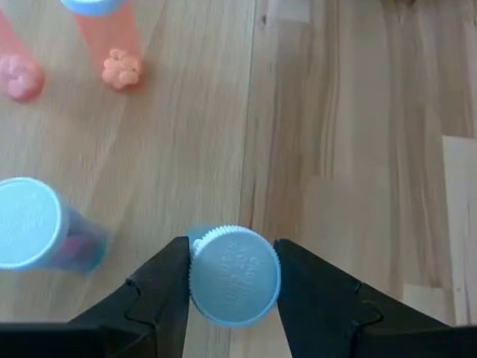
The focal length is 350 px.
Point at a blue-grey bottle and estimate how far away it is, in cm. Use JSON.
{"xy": [234, 275], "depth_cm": 9.0}
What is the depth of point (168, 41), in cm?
18.3
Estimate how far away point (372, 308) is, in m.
0.064
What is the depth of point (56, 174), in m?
0.163
